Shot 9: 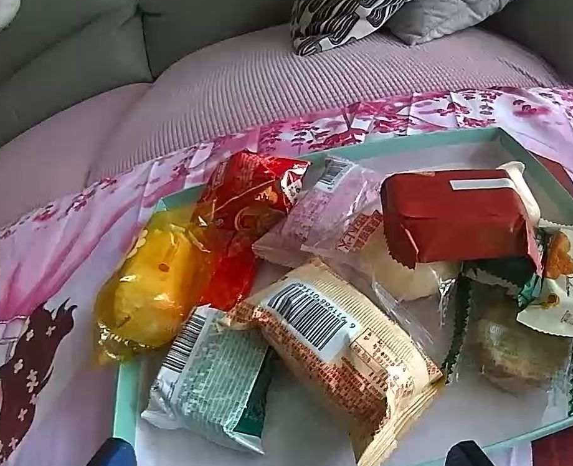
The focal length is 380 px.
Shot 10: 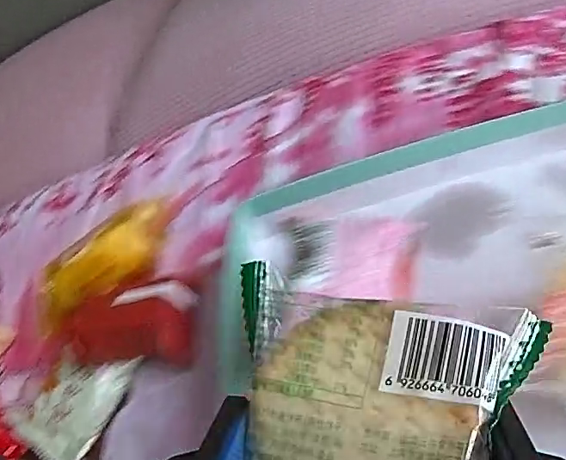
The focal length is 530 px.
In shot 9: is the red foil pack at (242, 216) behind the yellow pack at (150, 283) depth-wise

Yes.

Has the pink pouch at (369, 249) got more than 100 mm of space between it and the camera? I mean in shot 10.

Yes.

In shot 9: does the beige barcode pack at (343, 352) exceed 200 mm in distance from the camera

No.

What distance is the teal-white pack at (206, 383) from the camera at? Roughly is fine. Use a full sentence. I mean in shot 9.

The scene depth at the teal-white pack at (206, 383) is 169 mm.

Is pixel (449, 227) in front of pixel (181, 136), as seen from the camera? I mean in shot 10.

Yes.

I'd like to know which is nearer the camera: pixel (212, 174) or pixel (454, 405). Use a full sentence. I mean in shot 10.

Between pixel (212, 174) and pixel (454, 405), the one that comes first in depth is pixel (454, 405).

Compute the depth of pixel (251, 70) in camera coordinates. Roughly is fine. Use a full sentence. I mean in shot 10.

The z-distance from the camera to pixel (251, 70) is 460 mm.

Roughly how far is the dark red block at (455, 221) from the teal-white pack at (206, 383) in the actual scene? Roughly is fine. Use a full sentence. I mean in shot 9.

Going straight from the dark red block at (455, 221) to the teal-white pack at (206, 383) covers 135 mm.

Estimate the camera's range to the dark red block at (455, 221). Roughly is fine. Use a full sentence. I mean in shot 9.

The z-distance from the camera to the dark red block at (455, 221) is 150 mm.

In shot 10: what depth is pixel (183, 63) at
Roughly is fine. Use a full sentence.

The camera sees pixel (183, 63) at a depth of 529 mm.

